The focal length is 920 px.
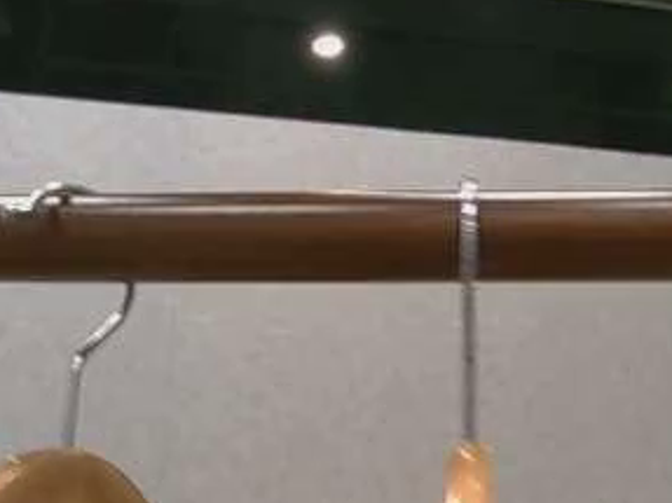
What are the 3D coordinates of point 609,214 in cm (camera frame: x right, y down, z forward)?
(7.1, -1.0, 23.3)

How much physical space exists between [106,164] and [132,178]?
5.9cm

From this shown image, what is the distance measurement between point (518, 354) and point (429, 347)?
19.1 centimetres

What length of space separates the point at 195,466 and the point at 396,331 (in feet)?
1.586

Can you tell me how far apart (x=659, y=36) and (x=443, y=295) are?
2472 millimetres

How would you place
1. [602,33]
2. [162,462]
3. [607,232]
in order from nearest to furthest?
[607,232] < [162,462] < [602,33]

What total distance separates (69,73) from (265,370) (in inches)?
158.26

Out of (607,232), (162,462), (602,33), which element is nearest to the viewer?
(607,232)

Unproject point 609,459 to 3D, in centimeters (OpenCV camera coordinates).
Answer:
(57.7, 43.8, 185.2)

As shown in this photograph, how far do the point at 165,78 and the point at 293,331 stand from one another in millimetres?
3490

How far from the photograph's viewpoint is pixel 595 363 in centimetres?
191.5

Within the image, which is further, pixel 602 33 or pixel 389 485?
pixel 602 33

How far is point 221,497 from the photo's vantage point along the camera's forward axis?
1.788 m

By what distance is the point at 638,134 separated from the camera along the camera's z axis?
5.122 meters

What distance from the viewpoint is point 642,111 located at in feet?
16.536

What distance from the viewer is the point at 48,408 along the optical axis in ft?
5.981

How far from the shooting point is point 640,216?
0.757 feet

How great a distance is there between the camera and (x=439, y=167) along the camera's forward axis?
1.938m

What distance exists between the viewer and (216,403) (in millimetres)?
1843

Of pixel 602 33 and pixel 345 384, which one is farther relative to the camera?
pixel 602 33

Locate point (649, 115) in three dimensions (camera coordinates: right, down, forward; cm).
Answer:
(177.2, -77.2, 510.1)

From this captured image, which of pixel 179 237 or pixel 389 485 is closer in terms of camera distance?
pixel 179 237

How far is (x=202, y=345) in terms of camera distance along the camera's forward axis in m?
1.875
